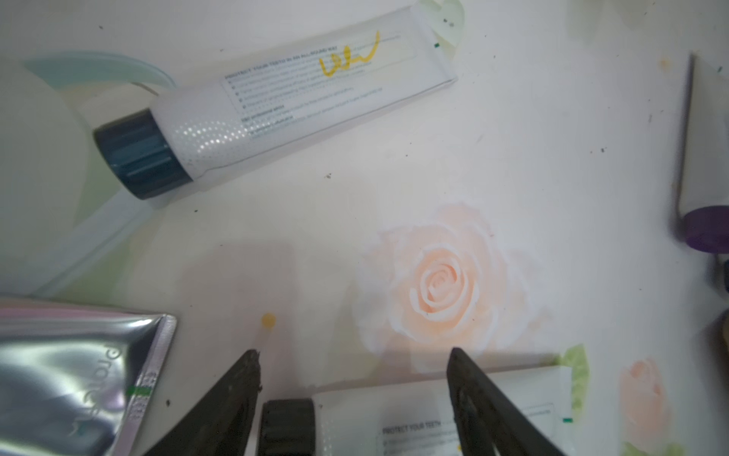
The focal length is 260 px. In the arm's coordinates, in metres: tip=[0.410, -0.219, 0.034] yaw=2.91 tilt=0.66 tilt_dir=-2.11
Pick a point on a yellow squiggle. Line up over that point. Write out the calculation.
Yellow squiggle: pixel (350, 60)
Spot straight below the gripper: (347, 347)
Error right in the picture ≈ -0.002 m
Error up in the picture ≈ 0.124 m
Picture right, in the arm's axes = (cos(yaw), sin(yaw)) = (cos(2.91), sin(2.91)) = (-0.973, 0.230)
Picture up, in the arm's axes = (-sin(yaw), cos(yaw)) = (-0.230, -0.973)
Move = error right × picture right + error up × picture up = -0.002 × (-0.973, 0.230) + 0.124 × (-0.230, -0.973) = (-0.027, -0.121) m
New position = tip + move = (0.410, -0.219) + (-0.027, -0.121) = (0.383, -0.340) m
Distance to move = √((-0.027)² + (-0.121)²) = 0.124 m
Lined up already (within 0.02 m)? 0.124 ≥ 0.02, so no
